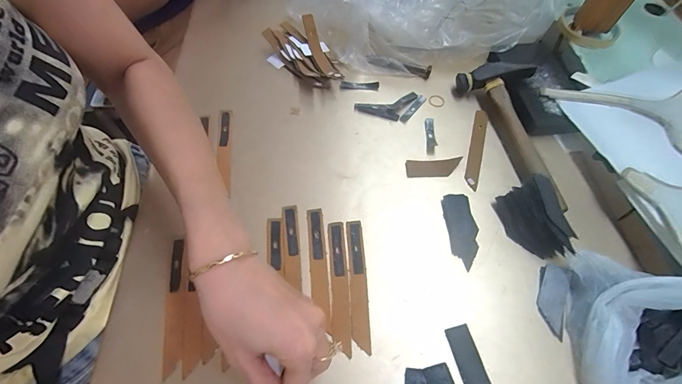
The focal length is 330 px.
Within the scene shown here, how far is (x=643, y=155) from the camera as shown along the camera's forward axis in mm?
363

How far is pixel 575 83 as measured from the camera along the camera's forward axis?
16.78 inches

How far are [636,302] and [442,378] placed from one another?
0.564 feet

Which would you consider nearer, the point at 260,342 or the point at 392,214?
the point at 260,342

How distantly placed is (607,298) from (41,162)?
443 millimetres

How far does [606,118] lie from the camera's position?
1.309 feet

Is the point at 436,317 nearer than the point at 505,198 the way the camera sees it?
Yes

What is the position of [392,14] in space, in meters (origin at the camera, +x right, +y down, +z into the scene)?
(0.070, -0.241, 0.450)

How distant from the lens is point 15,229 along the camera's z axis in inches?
7.75

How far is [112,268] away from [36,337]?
7.5 cm

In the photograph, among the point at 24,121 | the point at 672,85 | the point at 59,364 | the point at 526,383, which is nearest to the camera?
the point at 24,121

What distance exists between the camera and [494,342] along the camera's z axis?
298 millimetres

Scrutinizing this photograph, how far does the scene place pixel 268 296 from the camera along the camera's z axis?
0.743 feet

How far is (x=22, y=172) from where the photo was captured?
0.650ft

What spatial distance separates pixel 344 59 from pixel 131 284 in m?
0.379

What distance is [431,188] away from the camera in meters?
0.377

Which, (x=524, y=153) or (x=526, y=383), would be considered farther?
(x=524, y=153)

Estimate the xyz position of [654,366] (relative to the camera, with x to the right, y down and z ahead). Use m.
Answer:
(0.267, 0.148, 0.281)

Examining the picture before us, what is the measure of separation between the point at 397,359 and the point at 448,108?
1.025 ft

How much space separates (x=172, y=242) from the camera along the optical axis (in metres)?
0.339

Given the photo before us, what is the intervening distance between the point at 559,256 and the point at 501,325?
3.66 inches

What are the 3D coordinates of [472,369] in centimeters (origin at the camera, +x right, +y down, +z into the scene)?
(11.5, 15.5, 28.8)

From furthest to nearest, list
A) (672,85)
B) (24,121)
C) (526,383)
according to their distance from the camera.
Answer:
1. (672,85)
2. (526,383)
3. (24,121)
